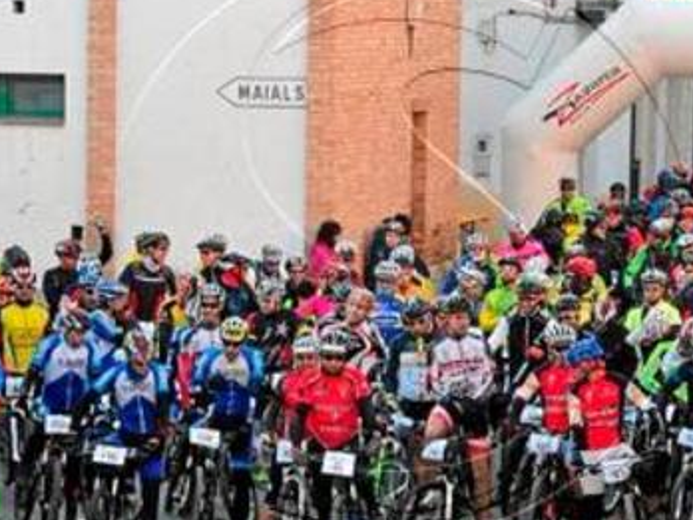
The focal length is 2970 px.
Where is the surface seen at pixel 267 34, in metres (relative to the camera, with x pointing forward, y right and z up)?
(26.15, -0.69, 1.98)

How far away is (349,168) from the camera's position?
26.5 metres

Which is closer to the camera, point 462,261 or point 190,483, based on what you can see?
point 190,483

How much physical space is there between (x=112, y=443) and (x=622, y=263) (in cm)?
874

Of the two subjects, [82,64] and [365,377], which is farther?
[82,64]

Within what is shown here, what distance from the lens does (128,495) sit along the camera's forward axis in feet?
53.3

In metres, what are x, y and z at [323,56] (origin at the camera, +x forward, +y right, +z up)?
(26.00, -0.20, 1.78)

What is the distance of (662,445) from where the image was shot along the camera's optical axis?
54.6ft

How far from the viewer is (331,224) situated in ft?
76.8

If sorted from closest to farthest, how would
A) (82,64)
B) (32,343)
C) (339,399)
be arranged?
(339,399), (32,343), (82,64)

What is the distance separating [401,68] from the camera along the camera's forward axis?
27281 mm

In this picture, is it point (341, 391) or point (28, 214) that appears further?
point (28, 214)

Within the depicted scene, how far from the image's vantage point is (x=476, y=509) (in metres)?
16.4

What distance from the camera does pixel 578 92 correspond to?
27.9 meters

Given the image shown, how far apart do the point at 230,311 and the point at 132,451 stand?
147 inches

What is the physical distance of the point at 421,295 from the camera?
2013 cm

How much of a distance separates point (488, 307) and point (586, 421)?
176 inches

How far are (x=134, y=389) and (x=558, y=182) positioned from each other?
41.7 feet

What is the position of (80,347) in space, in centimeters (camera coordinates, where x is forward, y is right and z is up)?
(1682, -150, -50)

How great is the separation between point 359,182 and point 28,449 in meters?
9.88

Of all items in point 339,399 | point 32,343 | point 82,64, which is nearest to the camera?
point 339,399

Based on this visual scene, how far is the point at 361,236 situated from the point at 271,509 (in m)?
10.9
